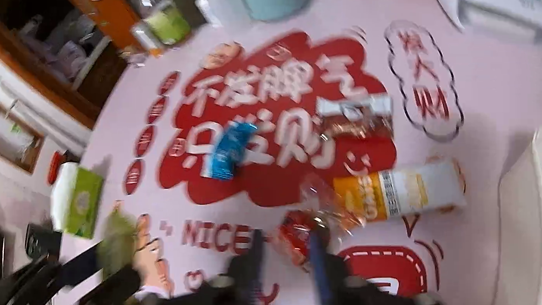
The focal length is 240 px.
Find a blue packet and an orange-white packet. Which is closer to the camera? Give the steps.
Blue packet: pixel (229, 150), depth ≈ 26.7 cm
Orange-white packet: pixel (400, 193), depth ≈ 19.2 cm
Compare the depths: 19.2 < 26.7
Closer: orange-white packet
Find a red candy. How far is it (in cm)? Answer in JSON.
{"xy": [297, 243], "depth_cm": 18.6}
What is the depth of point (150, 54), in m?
0.530
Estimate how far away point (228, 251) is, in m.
0.242
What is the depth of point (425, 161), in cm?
21.2
